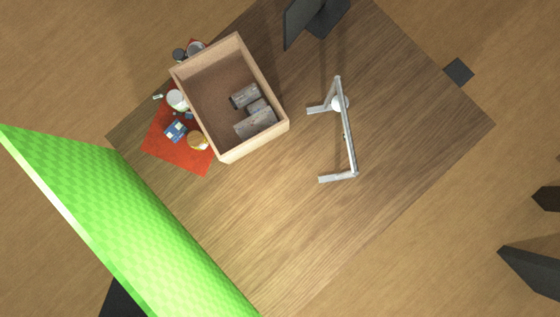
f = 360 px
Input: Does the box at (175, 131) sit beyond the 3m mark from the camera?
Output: No
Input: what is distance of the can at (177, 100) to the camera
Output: Roughly 1.45m
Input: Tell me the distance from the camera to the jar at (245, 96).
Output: Roughly 1.49m
